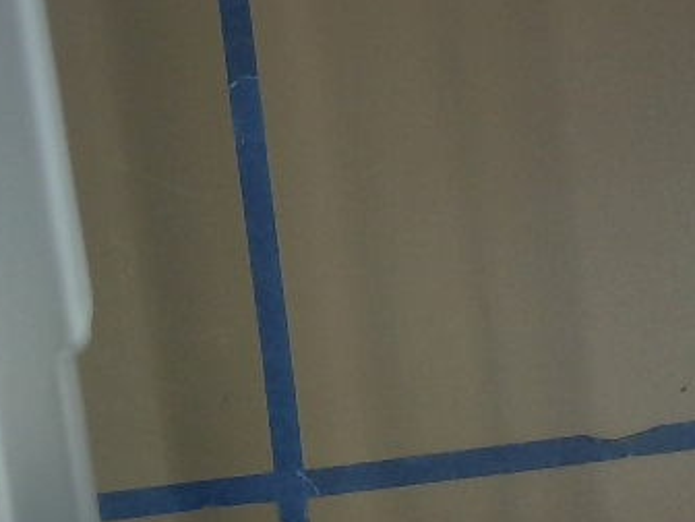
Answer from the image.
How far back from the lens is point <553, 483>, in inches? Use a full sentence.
Measured from the camera, point <553, 483> is 13.4 inches away.
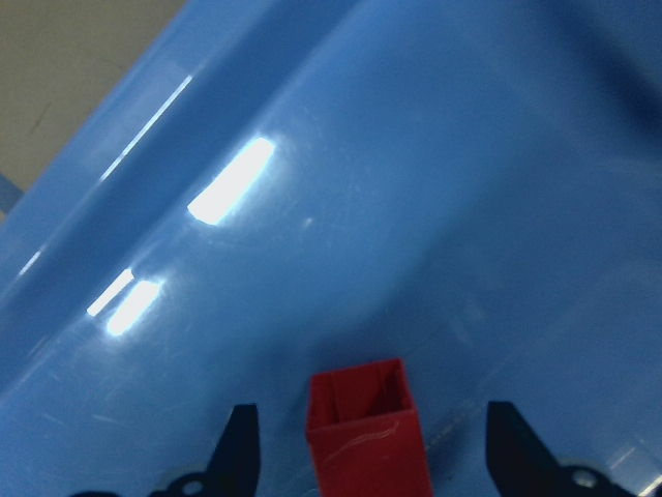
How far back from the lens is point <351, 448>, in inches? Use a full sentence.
Measured from the camera, point <351, 448> is 4.9 inches away.
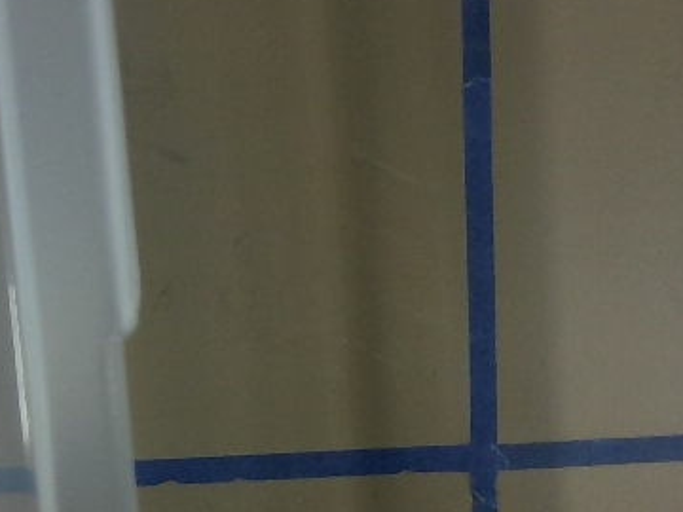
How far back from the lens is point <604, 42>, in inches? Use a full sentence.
Measured from the camera, point <604, 42> is 12.7 inches away.
